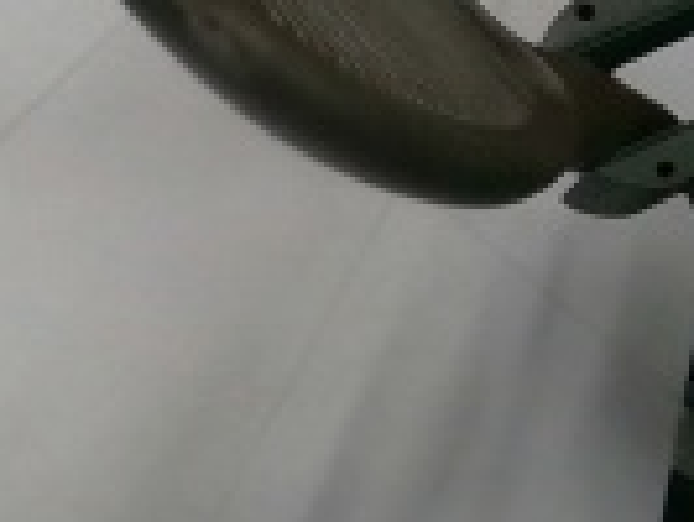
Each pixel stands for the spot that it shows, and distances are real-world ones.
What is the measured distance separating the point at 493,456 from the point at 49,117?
143mm

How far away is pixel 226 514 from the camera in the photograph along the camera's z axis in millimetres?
248

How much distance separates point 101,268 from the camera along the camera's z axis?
0.26 m

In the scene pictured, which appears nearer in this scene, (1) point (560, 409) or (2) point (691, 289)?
(1) point (560, 409)

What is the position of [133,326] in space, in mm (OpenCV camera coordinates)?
(-50, 15, 260)

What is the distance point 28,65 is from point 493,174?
0.20m

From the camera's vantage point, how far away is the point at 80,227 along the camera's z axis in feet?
0.88

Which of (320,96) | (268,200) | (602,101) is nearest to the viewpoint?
(320,96)

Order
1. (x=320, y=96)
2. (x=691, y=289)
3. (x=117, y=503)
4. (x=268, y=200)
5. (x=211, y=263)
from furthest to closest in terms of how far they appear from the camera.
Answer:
(x=691, y=289)
(x=268, y=200)
(x=211, y=263)
(x=117, y=503)
(x=320, y=96)

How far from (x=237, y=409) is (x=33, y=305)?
0.05 meters

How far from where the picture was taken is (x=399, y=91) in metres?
0.09

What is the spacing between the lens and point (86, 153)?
0.915 ft

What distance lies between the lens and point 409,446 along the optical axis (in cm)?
28.7

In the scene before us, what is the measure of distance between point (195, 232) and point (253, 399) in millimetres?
46

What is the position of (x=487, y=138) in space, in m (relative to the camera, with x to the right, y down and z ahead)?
(0.013, -0.012, 0.108)

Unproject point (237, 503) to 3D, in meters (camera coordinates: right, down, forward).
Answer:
(-0.025, 0.053, 0.251)

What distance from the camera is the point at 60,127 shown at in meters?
0.28

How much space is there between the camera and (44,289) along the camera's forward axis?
0.25 metres

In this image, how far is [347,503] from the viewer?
26.8 centimetres

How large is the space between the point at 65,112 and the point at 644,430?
18.9cm

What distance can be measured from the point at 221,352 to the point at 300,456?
3.0cm

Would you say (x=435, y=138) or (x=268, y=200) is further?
(x=268, y=200)

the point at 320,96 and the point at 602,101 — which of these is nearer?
the point at 320,96
